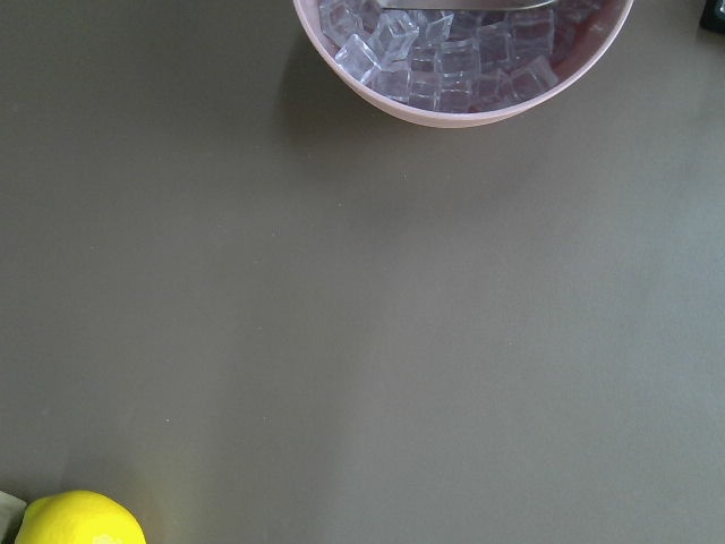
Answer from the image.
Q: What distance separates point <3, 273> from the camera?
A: 39.5 centimeters
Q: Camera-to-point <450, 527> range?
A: 37.5 centimeters
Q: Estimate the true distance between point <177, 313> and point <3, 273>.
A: 13.7 centimeters
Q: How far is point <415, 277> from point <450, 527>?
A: 18.1 centimeters
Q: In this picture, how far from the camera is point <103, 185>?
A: 39.5 centimeters
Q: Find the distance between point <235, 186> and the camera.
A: 39.1 centimeters
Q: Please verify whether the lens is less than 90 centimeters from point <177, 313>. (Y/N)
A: Y
